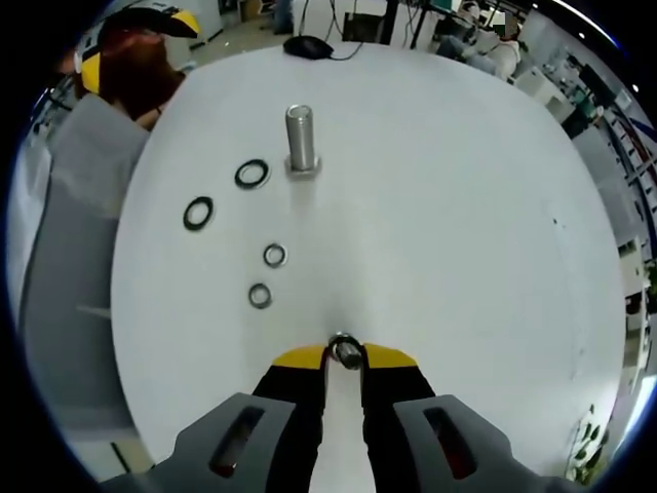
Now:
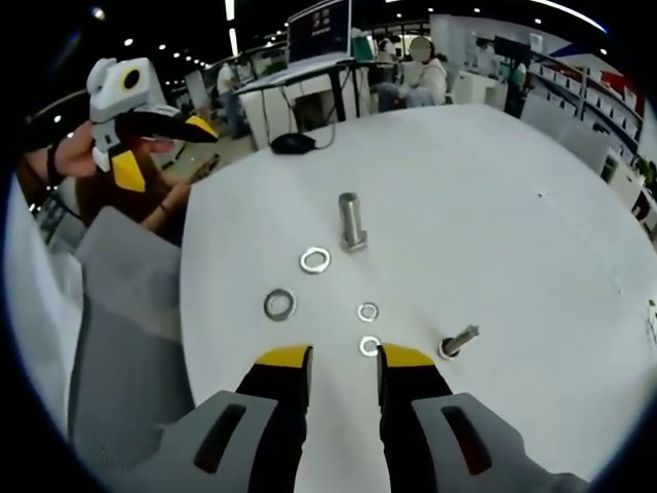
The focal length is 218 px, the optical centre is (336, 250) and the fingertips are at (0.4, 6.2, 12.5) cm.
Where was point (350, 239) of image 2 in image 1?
[295, 162]
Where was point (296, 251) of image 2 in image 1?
[240, 157]
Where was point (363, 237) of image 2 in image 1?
[314, 165]
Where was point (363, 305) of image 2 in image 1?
[272, 247]
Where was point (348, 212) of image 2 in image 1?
[295, 129]
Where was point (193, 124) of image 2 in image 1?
[178, 19]
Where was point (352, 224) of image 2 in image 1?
[300, 145]
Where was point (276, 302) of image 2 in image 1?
[197, 210]
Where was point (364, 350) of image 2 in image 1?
[254, 298]
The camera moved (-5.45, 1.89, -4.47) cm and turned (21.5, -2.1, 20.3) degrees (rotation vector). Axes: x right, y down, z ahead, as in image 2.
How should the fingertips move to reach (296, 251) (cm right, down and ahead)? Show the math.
Same point in image 1: (240, 157)
Lens distortion: too large to triangulate
Depth ≈ 25.4 cm
Right of the camera = (x − centre x) × depth / focal length = (296 − 336) × 25.4 / 218 = -4.7 cm
Down from the camera = (y − centre y) × depth / focal length = (251 − 250) × 25.4 / 218 = 0.1 cm
Offset = (right, down, depth) − fingertips = (-4.7, 0.1, 25.4) − (0.4, 6.2, 12.5) = (-5.1, -6.1, 12.9) cm
Between the fingers? no
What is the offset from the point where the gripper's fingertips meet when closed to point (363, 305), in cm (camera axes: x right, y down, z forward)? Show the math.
Same point in image 1: (272, 247)
Lens distortion: small
Without the rotation = (272, 247) rotated by (-21.5, 2.1, -20.3) degrees = (294, 354)
Parallax in x = 294 − 363 = -69 px
Pixels from centre = 294 − 336 = -42 px
Depth = (focal length × move right − pixels from centre × move ahead) / parallax = (218 × (-5.45) − (-42) × (-4.47)) / (-69) = (-1188.1 − 187.74) / (-69) = -1375.84 / (-69) = 19.9 cm
Right of the camera ≈ 2.6 cm
Down from the camera ≈ 5.2 cm
Offset = (right, down, depth) − fingertips = (2.6, 5.2, 19.9) − (0.4, 6.2, 12.5) = (2.2, -1.0, 7.4) cm
Between the fingers? no
